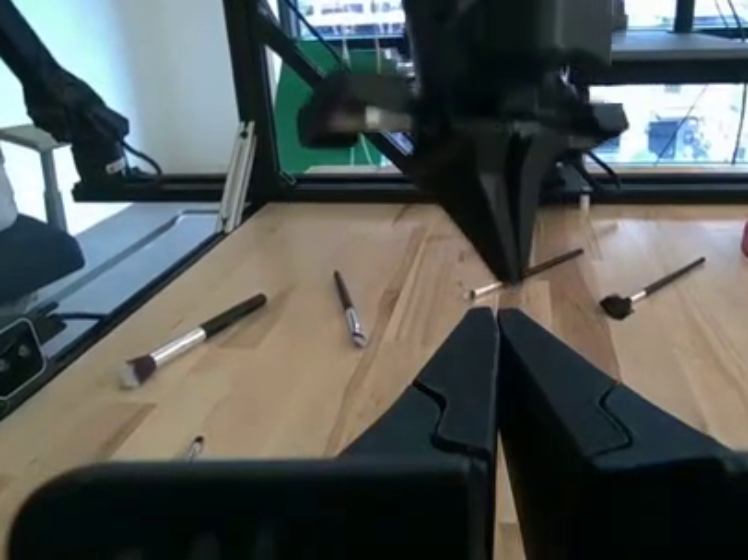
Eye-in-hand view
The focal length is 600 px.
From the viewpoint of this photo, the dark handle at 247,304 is 505 millimeters away.
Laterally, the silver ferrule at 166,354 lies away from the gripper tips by 216 millimeters left.
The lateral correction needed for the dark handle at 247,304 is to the left.
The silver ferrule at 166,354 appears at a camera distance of 435 millimeters.
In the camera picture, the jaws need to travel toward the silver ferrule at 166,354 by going down.
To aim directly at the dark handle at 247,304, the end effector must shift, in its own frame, down.
